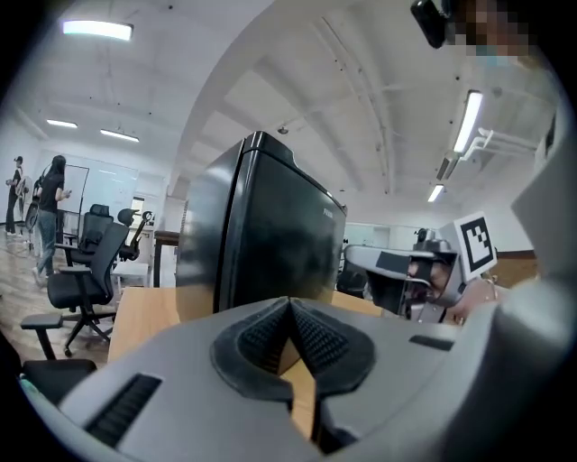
Operator: How far does point (x=331, y=157) lie from the point of view of this shot? Measure in m.
Robot: 3.71 metres
Operator: If you measured straight from point (x=331, y=157) to point (x=319, y=329) with a ruler, what would you get? Measure in m.
Robot: 4.47 metres
Operator: Between point (x=390, y=165) and point (x=289, y=105), which is nearer the lens?
Robot: point (x=289, y=105)
Operator: i need the depth for point (x=271, y=106)
Measure in m.
Robot: 2.26 metres
Operator: Check if point (x=353, y=196) is closer to camera than point (x=213, y=141).
Robot: no
Operator: How far is point (x=271, y=106) from point (x=289, y=105)? Measure in m.
Robot: 0.40 metres
Operator: In this picture, how far from the camera is point (x=319, y=329)? Measure in m.
Robot: 0.08 metres
